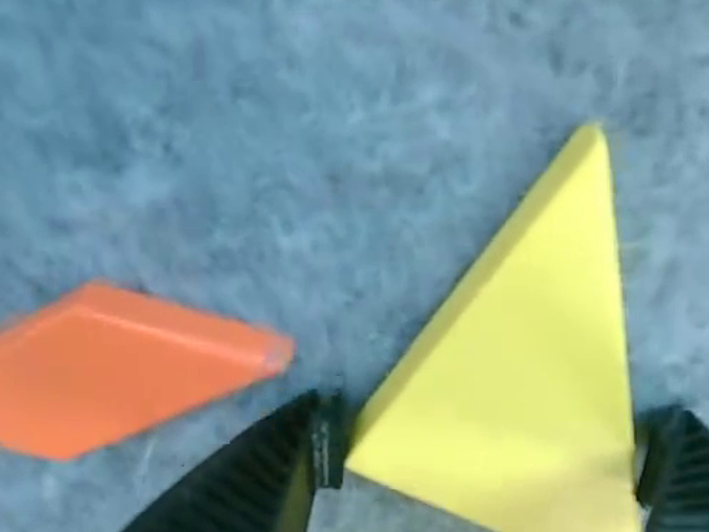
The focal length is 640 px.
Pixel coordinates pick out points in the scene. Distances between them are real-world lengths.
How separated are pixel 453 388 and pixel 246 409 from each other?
0.039 meters

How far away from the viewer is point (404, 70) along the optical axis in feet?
0.276

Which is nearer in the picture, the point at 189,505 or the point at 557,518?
the point at 189,505

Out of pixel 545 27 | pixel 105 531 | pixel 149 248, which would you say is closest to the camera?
pixel 545 27

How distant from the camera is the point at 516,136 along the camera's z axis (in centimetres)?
8.7

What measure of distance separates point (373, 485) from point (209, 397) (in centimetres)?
3.9

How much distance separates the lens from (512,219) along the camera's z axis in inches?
3.59

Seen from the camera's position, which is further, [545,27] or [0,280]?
[0,280]

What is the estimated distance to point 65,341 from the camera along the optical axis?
10.0 cm

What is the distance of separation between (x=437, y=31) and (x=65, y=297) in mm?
69

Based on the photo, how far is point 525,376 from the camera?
3.88 inches

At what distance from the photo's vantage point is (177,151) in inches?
3.64

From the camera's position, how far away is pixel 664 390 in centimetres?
10.5

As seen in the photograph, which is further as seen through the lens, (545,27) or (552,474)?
(552,474)

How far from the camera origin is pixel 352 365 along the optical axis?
0.108 metres

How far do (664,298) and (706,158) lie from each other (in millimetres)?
23

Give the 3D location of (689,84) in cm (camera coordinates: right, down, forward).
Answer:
(4.3, -2.3, 8.2)

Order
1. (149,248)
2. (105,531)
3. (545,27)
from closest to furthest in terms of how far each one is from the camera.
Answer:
1. (545,27)
2. (149,248)
3. (105,531)

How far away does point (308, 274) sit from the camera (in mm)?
100

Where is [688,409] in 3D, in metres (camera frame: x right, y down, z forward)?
(0.057, 0.024, 0.107)

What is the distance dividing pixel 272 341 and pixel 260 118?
3.6cm

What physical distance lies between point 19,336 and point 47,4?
48 mm

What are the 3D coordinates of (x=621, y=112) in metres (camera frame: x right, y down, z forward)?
(0.035, -0.020, 0.084)
